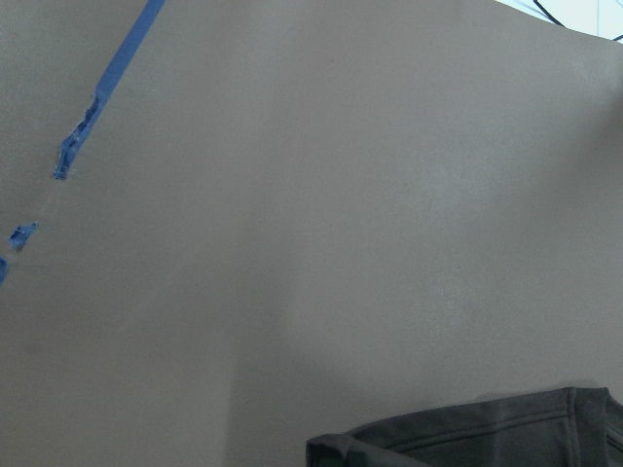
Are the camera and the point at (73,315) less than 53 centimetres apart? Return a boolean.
True
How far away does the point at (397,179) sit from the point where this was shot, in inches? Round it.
Approx. 11 inches.
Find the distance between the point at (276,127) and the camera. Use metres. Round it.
Approx. 0.28 metres.
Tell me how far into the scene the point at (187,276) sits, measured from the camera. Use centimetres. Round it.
Approx. 24 centimetres.
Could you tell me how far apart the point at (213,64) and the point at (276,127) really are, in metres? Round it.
Approx. 0.06 metres.
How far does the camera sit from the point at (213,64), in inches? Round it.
Approx. 11 inches.
